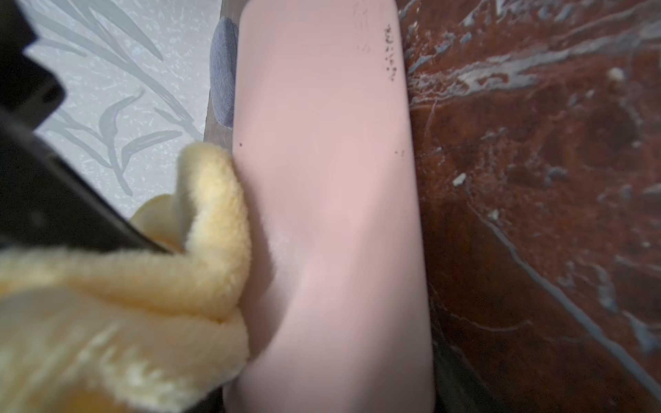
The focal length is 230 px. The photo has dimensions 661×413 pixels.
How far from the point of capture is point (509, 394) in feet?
0.245

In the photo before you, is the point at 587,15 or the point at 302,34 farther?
the point at 302,34

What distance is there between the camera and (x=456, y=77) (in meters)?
0.095

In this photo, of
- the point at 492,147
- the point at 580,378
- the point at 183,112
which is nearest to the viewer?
the point at 580,378

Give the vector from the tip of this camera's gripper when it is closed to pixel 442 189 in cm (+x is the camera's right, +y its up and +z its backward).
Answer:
(4.7, 5.7, -0.1)

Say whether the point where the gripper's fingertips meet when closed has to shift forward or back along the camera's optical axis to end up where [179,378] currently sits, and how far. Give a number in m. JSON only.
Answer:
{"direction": "back", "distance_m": 0.043}

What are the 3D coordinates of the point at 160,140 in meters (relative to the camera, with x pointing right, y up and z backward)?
(-0.376, 0.135, -0.513)

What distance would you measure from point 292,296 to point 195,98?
0.587m

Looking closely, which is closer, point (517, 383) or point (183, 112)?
point (517, 383)

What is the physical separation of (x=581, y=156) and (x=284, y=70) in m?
0.101

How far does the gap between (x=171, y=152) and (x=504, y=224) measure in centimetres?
63.1

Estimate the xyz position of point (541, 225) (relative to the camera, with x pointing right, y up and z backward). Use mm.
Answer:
(65, -6, -71)

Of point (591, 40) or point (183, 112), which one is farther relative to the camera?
point (183, 112)

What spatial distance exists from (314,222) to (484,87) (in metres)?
0.079

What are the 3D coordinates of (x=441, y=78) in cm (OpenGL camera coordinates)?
(4.8, 5.1, -10.0)

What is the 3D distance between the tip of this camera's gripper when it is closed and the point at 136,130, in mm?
600

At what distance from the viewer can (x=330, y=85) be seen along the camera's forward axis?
0.088 meters

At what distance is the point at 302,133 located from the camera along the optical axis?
0.087 m

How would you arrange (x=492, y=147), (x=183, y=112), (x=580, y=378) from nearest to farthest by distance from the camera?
(x=580, y=378) < (x=492, y=147) < (x=183, y=112)

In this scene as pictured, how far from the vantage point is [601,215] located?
0.062 m

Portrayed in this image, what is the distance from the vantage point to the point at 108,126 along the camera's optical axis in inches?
18.23

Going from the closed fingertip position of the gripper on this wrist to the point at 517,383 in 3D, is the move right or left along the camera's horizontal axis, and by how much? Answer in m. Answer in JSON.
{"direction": "right", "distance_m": 0.059}

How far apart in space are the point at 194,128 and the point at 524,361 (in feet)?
2.080

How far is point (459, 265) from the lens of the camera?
89mm

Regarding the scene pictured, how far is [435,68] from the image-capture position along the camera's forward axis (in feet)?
0.335

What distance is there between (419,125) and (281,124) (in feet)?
0.204

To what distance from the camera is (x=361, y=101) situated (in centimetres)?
8.6
